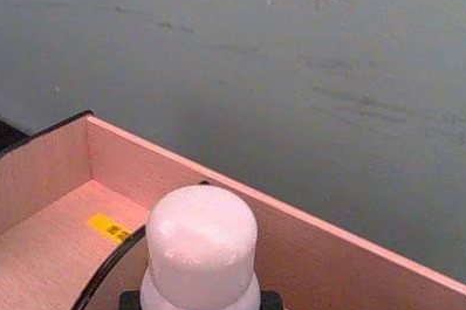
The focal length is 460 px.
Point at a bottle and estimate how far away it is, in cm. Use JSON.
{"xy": [200, 287], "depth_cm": 13.3}
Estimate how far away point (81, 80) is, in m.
0.463
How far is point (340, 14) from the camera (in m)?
0.275
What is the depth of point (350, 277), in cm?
23.2
